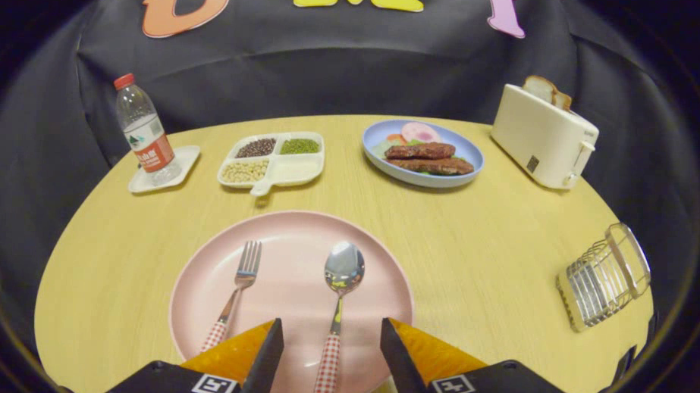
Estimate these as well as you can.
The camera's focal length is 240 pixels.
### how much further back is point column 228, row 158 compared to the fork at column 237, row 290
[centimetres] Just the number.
16.2

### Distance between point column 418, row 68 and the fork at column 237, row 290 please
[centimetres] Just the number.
70.6

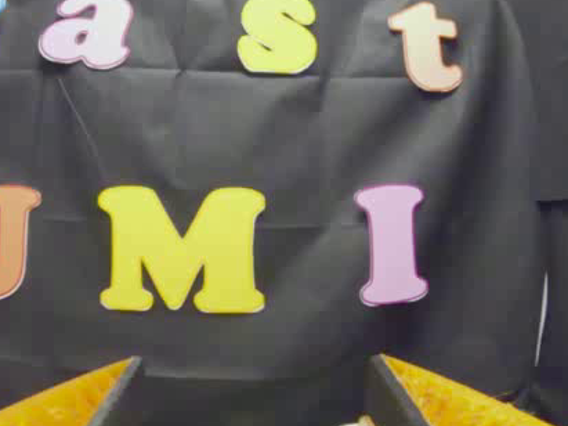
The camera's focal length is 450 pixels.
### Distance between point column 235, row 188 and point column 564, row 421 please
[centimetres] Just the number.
101.3

